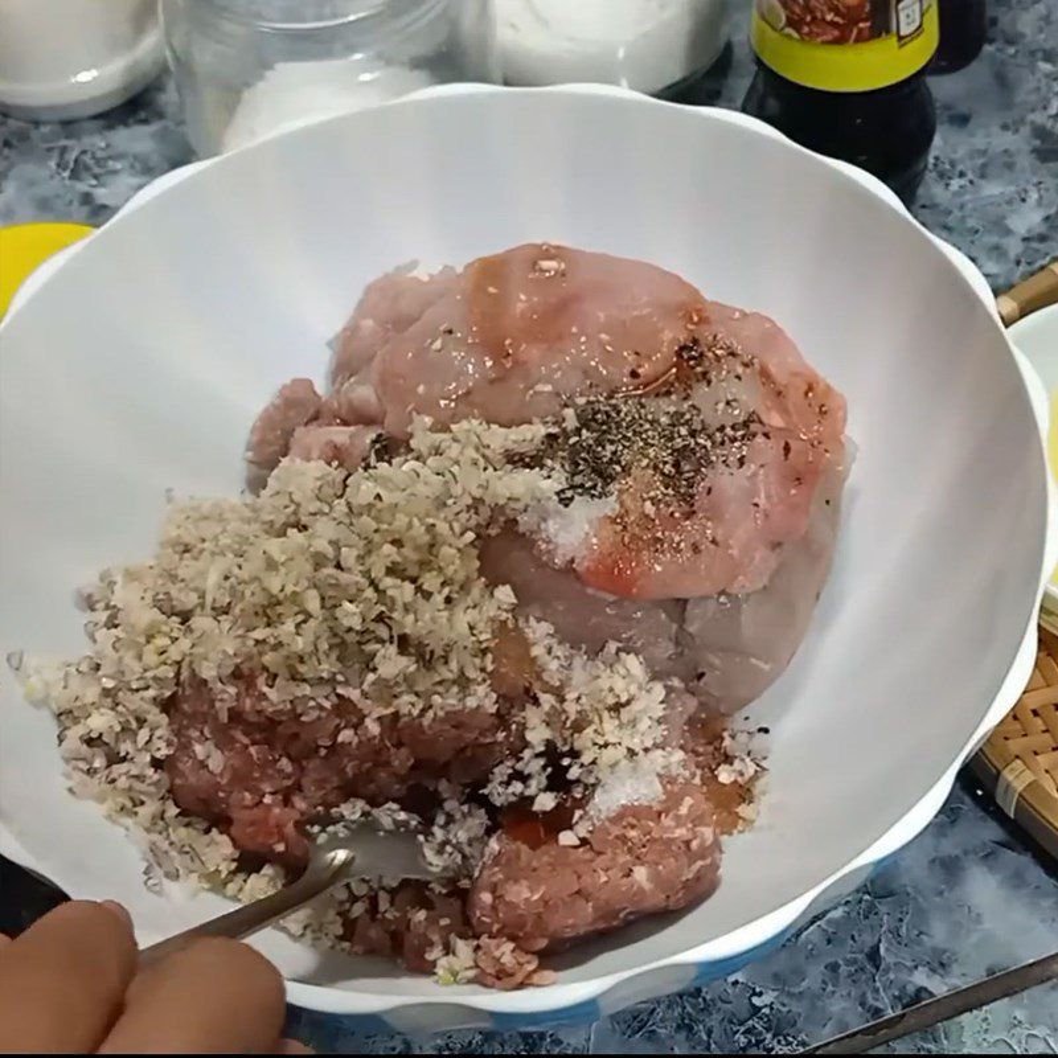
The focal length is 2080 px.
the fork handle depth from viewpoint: 45.6 centimetres
